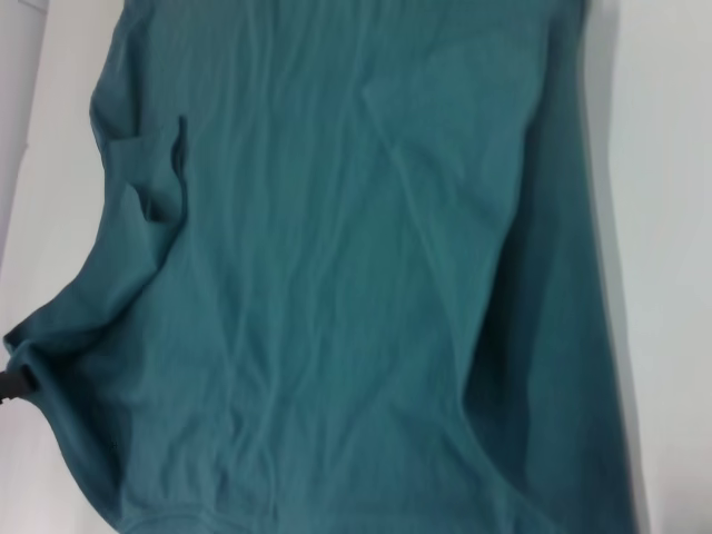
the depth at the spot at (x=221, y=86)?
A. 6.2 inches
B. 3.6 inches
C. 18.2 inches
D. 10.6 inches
C
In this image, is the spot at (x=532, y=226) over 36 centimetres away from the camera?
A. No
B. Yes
A
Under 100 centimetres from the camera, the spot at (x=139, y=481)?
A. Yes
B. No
A
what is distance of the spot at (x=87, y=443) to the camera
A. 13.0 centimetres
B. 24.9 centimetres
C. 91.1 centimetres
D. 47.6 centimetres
D
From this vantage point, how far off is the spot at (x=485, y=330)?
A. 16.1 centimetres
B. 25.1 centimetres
B
